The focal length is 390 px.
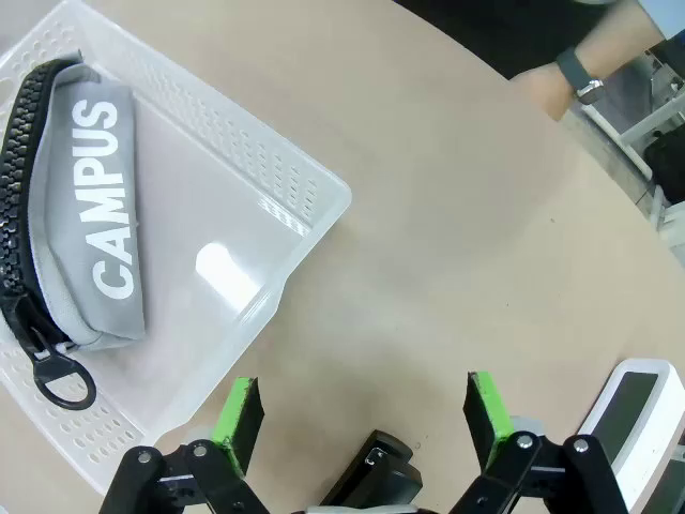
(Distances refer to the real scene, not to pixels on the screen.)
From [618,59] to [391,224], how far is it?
0.332 m

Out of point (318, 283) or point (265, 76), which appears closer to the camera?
point (318, 283)

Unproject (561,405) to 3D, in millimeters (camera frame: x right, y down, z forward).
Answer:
(178, 114, 267)

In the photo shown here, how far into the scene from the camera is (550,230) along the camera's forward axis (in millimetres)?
293

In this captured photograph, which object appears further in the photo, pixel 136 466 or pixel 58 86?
pixel 58 86

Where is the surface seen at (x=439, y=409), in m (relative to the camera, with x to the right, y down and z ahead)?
(0.068, 0.102, 0.255)

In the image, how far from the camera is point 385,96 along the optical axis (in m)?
0.296

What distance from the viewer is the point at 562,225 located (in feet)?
0.969

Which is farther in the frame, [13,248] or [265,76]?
[265,76]

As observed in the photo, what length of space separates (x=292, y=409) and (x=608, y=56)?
0.458 m

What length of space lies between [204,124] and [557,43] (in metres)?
0.373

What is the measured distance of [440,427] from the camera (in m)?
0.253

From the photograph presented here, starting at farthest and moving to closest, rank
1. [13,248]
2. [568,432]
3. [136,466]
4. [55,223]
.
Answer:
[568,432]
[55,223]
[13,248]
[136,466]

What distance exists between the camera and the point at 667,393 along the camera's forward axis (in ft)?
0.677

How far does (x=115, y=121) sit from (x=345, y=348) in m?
0.238

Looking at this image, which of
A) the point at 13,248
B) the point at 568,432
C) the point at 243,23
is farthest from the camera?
the point at 243,23

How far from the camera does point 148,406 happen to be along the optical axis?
0.234m

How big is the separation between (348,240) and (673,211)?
6.225ft

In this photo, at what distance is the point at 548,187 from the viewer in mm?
300

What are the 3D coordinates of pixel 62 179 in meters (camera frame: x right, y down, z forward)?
(-0.190, -0.058, 0.209)

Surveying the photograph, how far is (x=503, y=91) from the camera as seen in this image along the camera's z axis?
0.314m

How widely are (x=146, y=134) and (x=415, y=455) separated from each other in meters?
0.316

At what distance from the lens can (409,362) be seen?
0.259 metres
